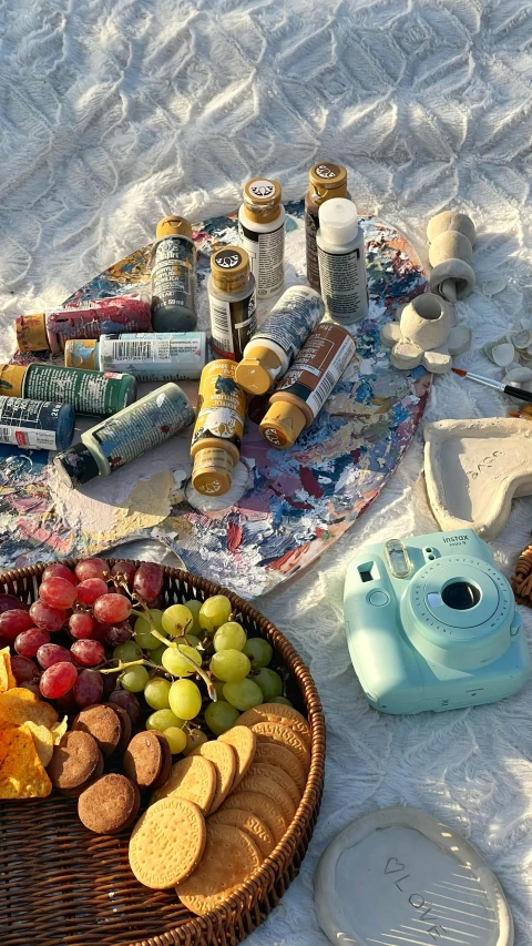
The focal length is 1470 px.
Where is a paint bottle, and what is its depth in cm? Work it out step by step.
Location: (142, 354)
Edge pixels: (64, 354), (206, 355)
Size in the image = √((206 − 64)² + (355 − 354)²) = 142 px
Physical size ≈ 11.2 cm
Depth = focal length × physical size / size in the image = 1470 × 11.2 / 142 = 115.9 cm
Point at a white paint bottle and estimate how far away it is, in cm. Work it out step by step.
Location: (341, 262)
Edge pixels: (336, 197), (348, 324)
Size in the image = √((348 − 336)² + (324 − 197)²) = 128 px
Physical size ≈ 10.0 cm
Depth = focal length × physical size / size in the image = 1470 × 10.0 / 128 = 114.8 cm
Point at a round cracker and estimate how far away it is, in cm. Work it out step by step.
Location: (167, 843)
Edge pixels: (147, 886), (186, 800)
Size in the image = √((186 − 147)² + (886 − 800)²) = 94 px
Physical size ≈ 5.8 cm
Depth = focal length × physical size / size in the image = 1470 × 5.8 / 94 = 90.7 cm
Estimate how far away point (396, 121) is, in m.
1.32
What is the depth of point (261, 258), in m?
1.18
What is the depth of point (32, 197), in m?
1.33
